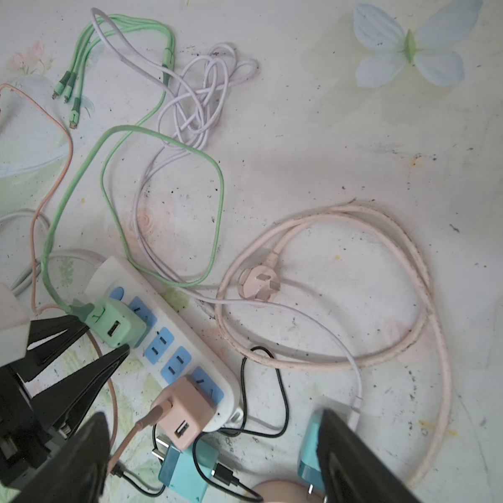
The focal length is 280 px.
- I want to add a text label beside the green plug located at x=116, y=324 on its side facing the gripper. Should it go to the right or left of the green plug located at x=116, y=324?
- Right.
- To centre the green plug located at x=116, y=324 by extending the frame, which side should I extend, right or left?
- Left.
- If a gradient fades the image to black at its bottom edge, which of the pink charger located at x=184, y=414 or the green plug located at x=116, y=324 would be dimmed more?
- The pink charger.
